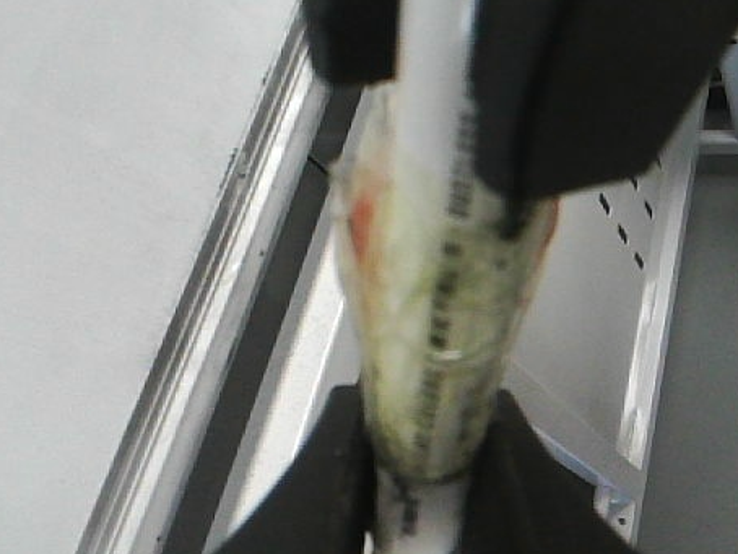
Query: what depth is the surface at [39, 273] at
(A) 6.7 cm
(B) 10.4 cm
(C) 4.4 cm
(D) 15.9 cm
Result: D
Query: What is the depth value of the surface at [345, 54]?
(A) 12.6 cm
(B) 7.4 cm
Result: B
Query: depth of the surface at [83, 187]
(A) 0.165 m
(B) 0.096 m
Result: A
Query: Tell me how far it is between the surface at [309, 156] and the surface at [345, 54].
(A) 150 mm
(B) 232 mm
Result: A
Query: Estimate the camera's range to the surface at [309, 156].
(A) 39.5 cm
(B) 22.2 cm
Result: B
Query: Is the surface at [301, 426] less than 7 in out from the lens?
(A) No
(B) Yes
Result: A
